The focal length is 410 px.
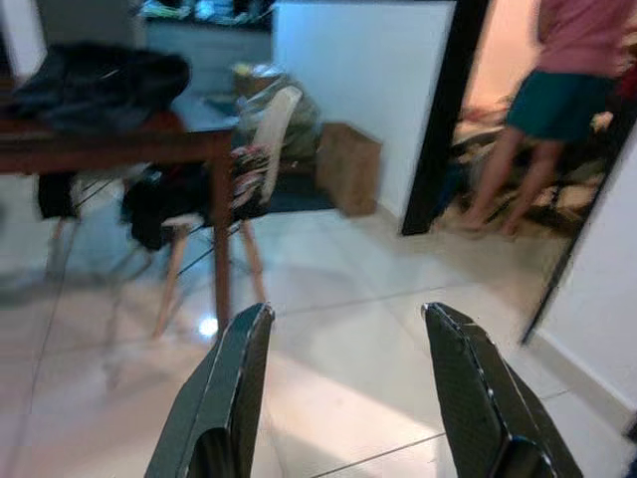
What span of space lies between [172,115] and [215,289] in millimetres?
436

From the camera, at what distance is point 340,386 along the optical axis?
1125 mm

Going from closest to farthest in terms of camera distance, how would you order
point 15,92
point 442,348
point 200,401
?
1. point 200,401
2. point 442,348
3. point 15,92

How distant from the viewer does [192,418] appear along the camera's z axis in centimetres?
7.0

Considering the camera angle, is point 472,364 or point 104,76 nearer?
point 472,364

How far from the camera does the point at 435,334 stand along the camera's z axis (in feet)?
0.35

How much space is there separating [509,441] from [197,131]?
844 mm

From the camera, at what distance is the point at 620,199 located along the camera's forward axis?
3.391 ft

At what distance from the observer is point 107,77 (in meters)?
0.88

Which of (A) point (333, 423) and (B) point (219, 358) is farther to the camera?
(A) point (333, 423)

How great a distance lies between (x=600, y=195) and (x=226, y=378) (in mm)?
1314

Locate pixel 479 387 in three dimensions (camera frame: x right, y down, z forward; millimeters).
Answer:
(31, 29, 79)

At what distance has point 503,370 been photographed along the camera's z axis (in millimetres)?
82

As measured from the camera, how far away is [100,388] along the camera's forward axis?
105.0cm

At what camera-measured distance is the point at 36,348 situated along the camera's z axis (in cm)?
114.8

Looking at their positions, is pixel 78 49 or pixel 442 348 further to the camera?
pixel 78 49

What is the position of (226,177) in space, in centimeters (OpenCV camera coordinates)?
(-21.2, -13.2, 90.7)

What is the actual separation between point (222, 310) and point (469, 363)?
3.459ft

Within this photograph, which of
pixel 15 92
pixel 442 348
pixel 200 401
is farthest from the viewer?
pixel 15 92

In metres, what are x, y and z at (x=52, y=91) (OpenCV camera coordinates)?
(-0.541, -0.293, 0.815)

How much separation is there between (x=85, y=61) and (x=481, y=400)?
3.450 ft

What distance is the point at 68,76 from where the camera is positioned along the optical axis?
2.786ft

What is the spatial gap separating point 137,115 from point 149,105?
7.4cm
